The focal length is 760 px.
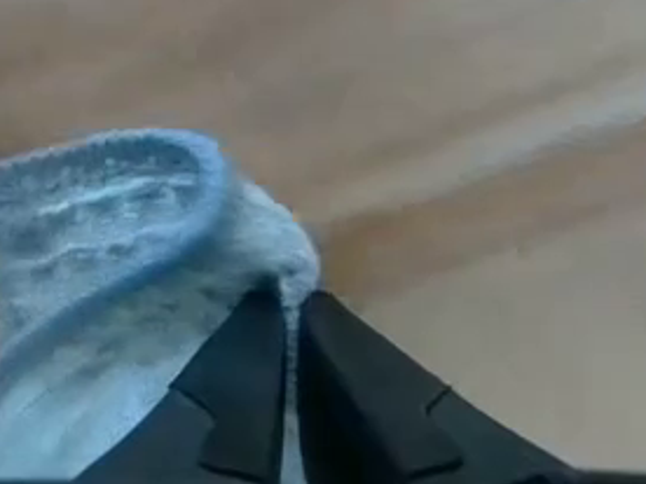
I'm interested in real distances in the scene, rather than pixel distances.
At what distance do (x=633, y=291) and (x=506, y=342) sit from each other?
0.066 ft

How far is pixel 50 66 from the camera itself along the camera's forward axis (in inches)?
4.15

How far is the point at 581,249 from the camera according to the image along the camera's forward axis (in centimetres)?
11.9

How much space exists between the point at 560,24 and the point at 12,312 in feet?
0.305

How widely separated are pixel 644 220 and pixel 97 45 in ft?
0.274

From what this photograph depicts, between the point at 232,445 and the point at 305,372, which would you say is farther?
the point at 305,372

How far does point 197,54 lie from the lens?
105 millimetres

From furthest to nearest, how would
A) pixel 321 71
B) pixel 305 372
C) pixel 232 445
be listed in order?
pixel 321 71, pixel 305 372, pixel 232 445

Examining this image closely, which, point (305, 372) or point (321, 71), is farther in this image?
point (321, 71)

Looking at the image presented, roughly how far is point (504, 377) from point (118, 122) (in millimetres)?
73

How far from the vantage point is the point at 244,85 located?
0.352 ft

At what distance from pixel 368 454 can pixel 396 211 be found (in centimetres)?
5.3

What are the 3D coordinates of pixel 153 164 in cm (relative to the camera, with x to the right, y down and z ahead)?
(-2.5, -1.1, 10.9)

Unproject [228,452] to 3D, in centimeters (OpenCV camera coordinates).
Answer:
(-0.8, 1.7, 6.2)

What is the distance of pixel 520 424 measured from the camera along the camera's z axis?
0.132m

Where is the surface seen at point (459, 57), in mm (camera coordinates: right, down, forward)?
(18, -26, 106)

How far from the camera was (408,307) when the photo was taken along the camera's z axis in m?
0.122

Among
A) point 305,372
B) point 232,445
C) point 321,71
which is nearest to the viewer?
point 232,445

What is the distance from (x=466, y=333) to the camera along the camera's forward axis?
4.91 inches

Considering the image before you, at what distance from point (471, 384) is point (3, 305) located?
0.254 ft

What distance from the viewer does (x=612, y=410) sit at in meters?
0.131

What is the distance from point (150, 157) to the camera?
0.109 metres

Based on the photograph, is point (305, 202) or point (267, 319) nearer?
point (267, 319)
